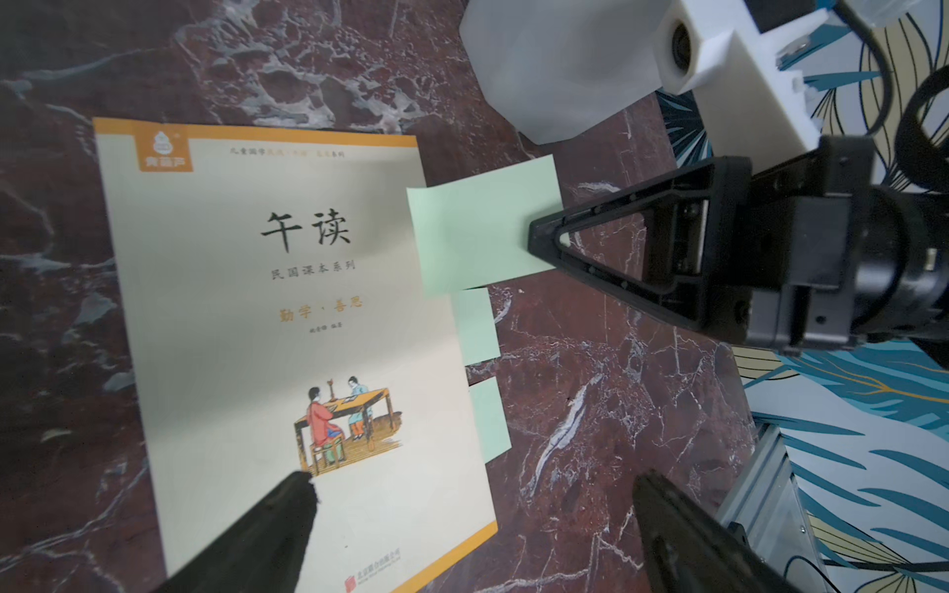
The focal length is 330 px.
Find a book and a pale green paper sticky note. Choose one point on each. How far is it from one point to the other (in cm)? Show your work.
Book: pixel (298, 353), depth ≈ 18.6 cm
Pale green paper sticky note: pixel (472, 215), depth ≈ 16.6 cm
Gap across the image ≈ 11.9 cm
Depth gap = 18.6 - 16.6 = 2.0 cm
Total distance = sqrt(gap across the image^2 + depth gap^2) = sqrt(11.9^2 + 2.0^2) = 12.1 cm
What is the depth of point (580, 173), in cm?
36.3
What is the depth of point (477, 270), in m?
0.17
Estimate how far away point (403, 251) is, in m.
0.23
